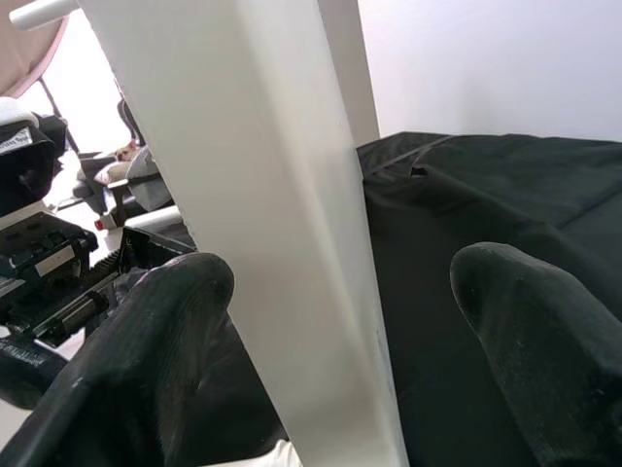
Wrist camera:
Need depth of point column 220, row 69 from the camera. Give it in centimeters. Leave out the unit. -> 9.1
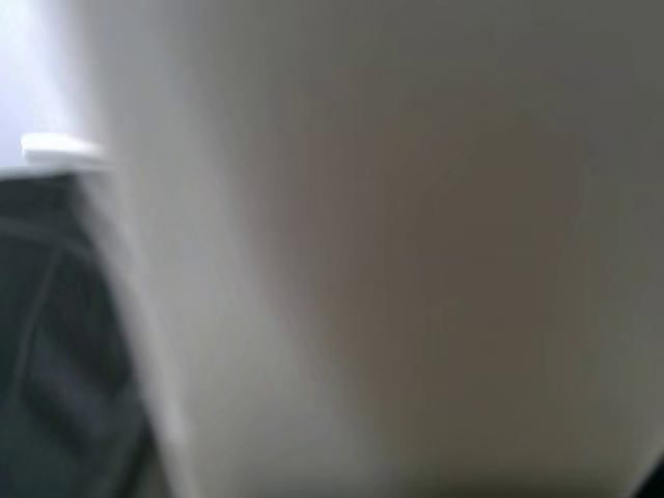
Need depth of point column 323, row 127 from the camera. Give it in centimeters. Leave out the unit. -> 8.1
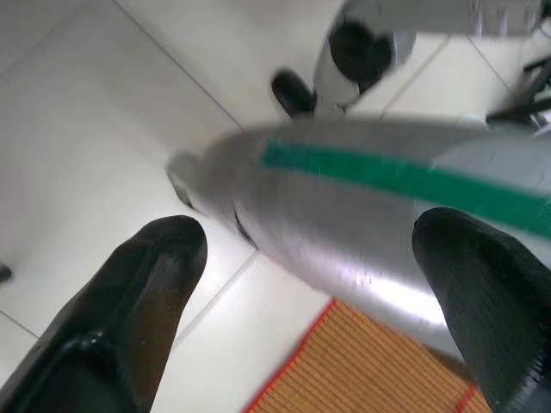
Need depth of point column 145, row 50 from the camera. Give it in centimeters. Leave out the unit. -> 62.1
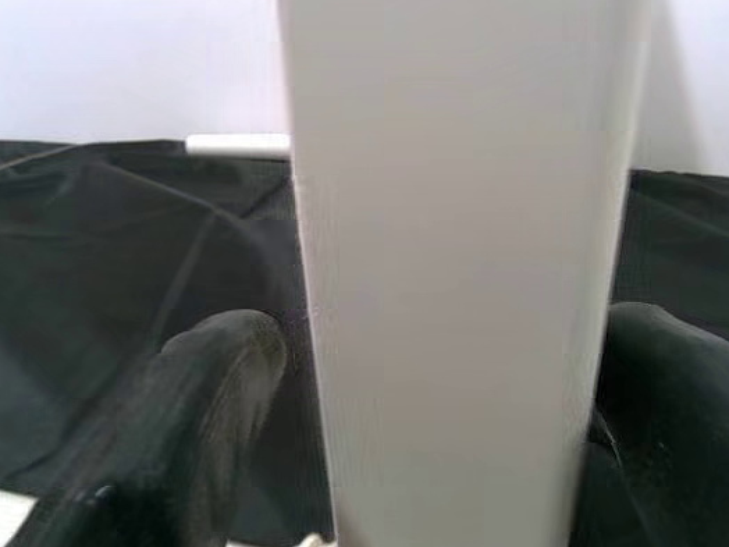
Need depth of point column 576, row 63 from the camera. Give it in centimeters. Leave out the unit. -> 5.7
